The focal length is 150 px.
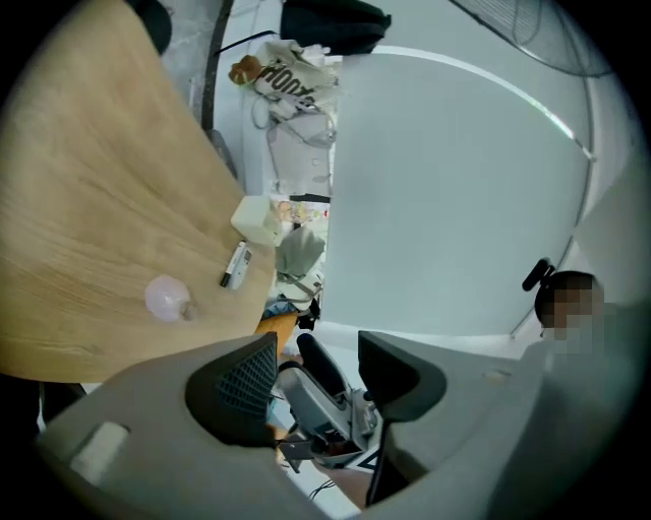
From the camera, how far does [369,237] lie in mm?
787

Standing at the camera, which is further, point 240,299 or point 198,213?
point 240,299

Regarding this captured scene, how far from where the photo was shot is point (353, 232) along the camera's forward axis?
0.799 metres

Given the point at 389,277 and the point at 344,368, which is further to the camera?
the point at 344,368

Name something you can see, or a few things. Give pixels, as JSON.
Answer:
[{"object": "container", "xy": [167, 298]}]

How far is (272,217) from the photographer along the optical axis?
433 millimetres

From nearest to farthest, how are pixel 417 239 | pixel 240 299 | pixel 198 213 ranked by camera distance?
pixel 198 213
pixel 240 299
pixel 417 239

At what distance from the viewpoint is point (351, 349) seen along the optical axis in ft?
3.150

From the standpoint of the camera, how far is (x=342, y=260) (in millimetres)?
884

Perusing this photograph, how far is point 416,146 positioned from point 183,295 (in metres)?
0.986

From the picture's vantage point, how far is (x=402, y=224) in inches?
28.23

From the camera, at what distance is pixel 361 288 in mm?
933

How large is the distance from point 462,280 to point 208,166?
4.097ft

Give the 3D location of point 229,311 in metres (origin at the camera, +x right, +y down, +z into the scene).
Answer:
(-0.290, 0.168, 0.415)

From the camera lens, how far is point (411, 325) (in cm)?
96.9

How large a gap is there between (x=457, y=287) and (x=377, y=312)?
541 mm

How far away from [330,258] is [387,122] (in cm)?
76.7

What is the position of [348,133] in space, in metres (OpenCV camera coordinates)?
(0.117, -0.584, 0.601)
